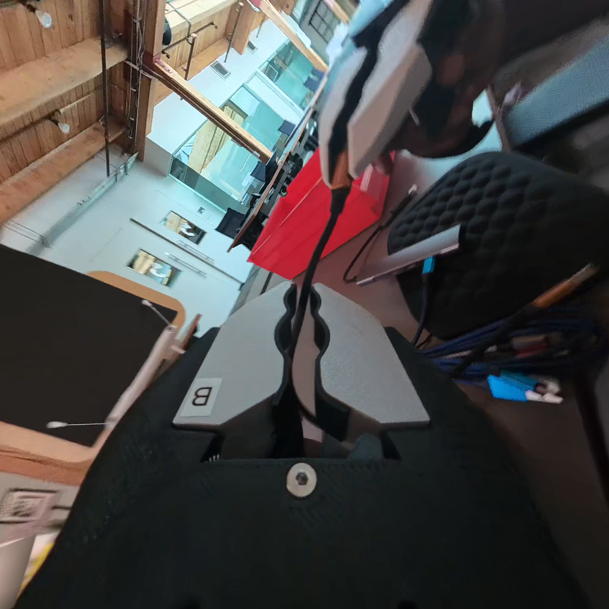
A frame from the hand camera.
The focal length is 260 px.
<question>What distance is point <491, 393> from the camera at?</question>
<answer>146 millimetres</answer>
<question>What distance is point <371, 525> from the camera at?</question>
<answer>44 millimetres</answer>
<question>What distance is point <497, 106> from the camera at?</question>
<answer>276 millimetres</answer>
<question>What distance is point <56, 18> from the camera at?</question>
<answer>2824 millimetres</answer>
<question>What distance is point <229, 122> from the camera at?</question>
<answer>4241 millimetres</answer>
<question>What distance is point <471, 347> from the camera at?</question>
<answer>159 millimetres</answer>
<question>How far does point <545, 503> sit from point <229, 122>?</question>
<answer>5341 millimetres</answer>
